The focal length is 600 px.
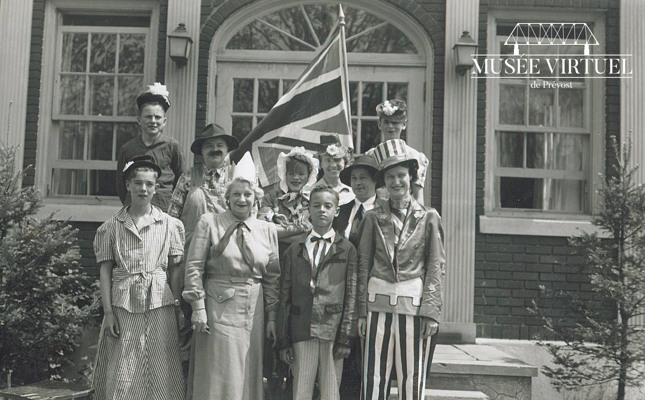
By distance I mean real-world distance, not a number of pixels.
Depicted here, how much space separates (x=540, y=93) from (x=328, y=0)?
2629mm

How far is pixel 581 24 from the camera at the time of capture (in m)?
6.76

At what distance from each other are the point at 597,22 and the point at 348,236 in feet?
14.3

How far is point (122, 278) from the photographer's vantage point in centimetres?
386

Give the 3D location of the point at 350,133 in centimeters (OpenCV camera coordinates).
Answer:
(26, -61, 544)

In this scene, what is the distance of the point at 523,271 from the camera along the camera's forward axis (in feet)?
20.8

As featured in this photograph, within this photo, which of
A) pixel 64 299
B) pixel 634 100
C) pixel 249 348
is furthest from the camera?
pixel 634 100

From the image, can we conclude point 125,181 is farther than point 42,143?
No

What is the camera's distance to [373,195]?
15.5 feet

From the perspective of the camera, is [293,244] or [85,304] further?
[85,304]

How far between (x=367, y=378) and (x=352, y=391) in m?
0.51

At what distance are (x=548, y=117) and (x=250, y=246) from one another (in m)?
4.34

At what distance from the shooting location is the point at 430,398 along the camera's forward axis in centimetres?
466

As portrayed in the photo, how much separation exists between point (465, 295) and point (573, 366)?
1312 millimetres

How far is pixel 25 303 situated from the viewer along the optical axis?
17.4ft

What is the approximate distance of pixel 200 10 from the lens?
6.58m

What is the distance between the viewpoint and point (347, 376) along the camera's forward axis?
4.24m

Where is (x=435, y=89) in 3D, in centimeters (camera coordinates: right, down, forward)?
(124, -121, 654)

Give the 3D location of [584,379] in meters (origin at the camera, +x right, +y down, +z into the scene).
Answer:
(2.52, 1.72, 5.72)

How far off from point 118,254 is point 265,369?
126cm

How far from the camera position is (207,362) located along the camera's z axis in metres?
3.74

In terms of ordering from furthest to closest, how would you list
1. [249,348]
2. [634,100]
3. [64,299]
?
[634,100]
[64,299]
[249,348]

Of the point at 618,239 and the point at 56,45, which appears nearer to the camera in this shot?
the point at 618,239
